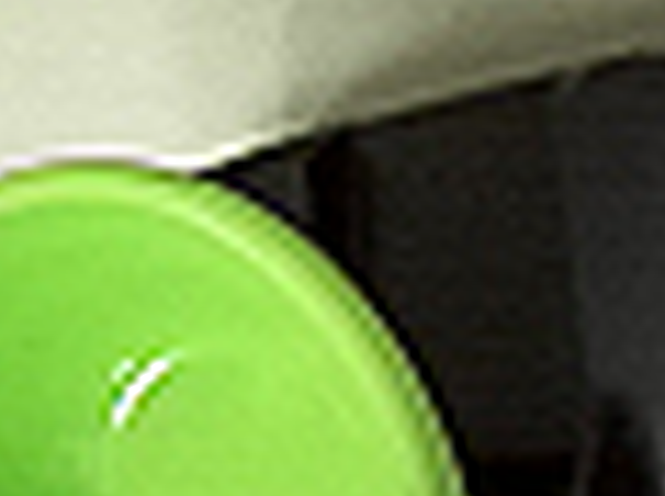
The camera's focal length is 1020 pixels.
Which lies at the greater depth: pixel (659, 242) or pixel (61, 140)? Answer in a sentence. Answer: Pixel (61, 140) is farther.
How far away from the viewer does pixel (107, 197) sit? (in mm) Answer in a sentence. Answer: I'd estimate 175 millimetres.
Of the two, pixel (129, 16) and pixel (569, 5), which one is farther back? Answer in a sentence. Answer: Pixel (129, 16) is the farther one.
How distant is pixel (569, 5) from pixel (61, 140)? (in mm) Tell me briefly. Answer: Estimated: 704 millimetres.
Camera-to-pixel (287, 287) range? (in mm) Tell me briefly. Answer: Approximately 178 millimetres.
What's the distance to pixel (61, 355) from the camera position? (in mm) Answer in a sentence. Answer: Pixel (61, 355) sits about 200 millimetres away.
